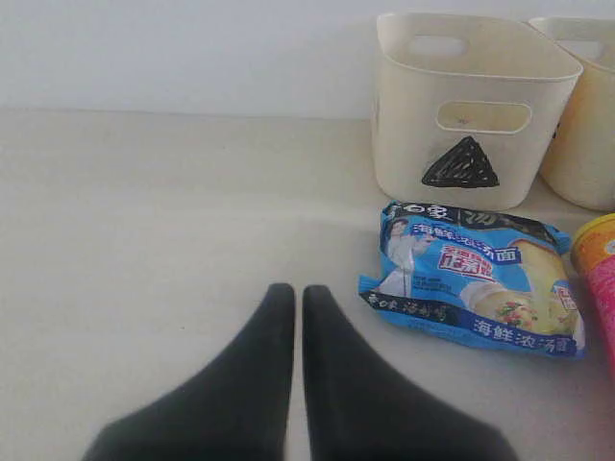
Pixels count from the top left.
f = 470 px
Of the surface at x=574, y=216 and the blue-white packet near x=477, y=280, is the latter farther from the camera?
No.
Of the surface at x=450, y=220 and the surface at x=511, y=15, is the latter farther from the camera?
Yes.
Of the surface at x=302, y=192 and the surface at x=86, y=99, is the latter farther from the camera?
Yes.
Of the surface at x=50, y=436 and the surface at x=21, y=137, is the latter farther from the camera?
Yes.
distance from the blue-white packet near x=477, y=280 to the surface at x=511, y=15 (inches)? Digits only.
16.9
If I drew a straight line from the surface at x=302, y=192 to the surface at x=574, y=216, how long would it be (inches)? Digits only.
11.3
